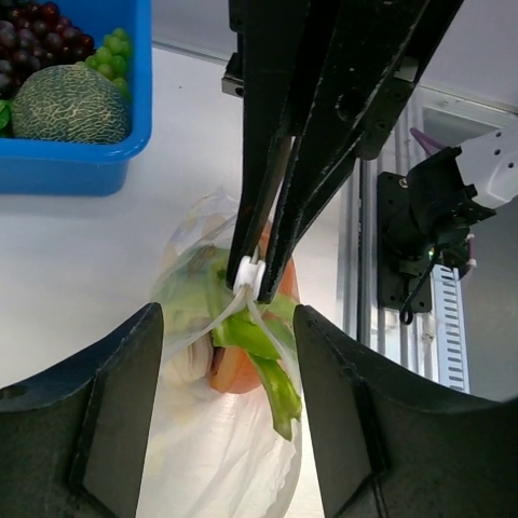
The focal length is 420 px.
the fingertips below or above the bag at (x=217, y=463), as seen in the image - above
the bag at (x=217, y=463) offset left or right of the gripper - 1.8 cm to the left
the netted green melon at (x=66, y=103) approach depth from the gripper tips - 28.8 cm
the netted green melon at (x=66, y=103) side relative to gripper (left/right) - left
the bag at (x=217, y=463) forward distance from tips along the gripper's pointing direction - 3.5 cm
